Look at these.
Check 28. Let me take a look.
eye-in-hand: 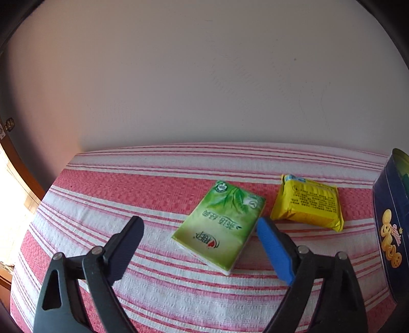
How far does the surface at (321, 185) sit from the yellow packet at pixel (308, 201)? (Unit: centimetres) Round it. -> 4
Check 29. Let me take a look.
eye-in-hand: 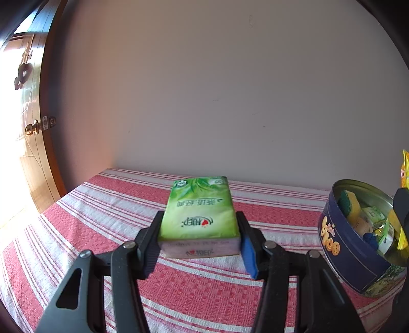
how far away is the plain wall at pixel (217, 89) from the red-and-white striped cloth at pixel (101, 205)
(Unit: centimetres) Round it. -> 35
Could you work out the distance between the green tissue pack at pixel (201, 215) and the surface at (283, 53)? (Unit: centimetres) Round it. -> 38
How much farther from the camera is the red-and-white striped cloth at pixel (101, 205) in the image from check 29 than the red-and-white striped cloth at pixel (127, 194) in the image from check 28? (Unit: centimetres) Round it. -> 9
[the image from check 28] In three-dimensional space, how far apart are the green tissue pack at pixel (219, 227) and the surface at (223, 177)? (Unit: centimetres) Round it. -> 8
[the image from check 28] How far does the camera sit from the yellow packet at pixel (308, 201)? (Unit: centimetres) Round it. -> 12
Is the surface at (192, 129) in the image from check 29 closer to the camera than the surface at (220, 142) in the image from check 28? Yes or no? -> no
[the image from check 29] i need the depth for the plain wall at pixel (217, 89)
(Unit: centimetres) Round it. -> 31
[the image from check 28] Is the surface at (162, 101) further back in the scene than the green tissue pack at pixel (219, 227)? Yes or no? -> yes
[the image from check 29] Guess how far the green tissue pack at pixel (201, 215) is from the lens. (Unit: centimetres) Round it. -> 10
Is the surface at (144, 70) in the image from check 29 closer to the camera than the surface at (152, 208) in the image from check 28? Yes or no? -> no
